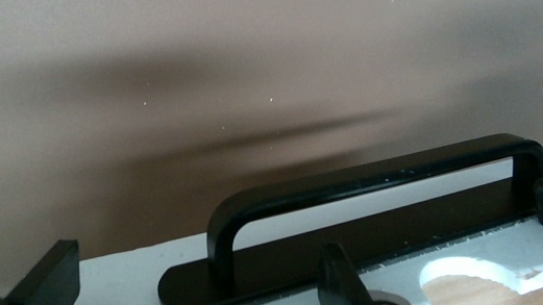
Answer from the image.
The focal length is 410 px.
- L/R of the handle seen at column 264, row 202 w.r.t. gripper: right
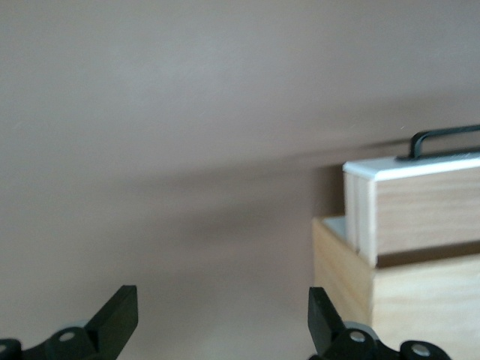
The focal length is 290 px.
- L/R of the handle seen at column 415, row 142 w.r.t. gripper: right
